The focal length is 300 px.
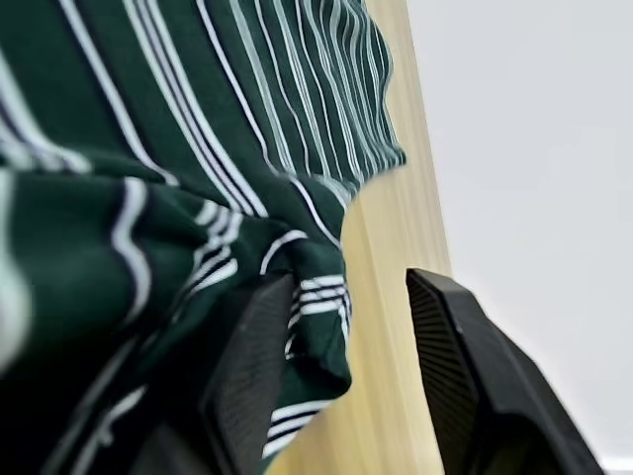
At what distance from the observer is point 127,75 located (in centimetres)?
9.5

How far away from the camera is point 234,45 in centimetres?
13.1

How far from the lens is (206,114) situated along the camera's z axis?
0.12 meters

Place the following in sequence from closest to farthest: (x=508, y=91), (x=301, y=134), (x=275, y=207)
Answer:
(x=275, y=207) → (x=301, y=134) → (x=508, y=91)

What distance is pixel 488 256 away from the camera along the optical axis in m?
0.57

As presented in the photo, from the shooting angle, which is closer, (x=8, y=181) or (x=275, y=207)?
(x=8, y=181)

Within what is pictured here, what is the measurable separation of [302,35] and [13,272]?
0.20 meters

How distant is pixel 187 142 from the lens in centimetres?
11.1

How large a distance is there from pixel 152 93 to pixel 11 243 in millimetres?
65

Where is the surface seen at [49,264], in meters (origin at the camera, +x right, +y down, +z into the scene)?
(-0.063, 0.003, 0.070)

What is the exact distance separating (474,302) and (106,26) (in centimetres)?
12.9

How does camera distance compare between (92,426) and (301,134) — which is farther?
(301,134)

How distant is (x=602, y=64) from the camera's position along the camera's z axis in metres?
0.44

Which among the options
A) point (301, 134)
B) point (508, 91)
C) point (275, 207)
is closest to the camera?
point (275, 207)

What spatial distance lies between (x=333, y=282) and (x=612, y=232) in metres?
0.60

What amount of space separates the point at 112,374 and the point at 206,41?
12.1 cm

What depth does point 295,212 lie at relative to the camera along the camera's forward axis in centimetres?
12.4

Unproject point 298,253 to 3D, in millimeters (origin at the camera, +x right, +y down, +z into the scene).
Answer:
(-8, 0, 108)

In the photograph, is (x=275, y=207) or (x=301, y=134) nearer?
(x=275, y=207)

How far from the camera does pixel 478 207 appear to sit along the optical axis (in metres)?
0.56

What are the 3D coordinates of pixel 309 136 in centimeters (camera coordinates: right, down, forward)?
(-0.6, -7.2, 18.3)

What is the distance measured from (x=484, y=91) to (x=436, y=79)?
0.269 feet

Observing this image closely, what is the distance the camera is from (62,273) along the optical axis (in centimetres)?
7.1
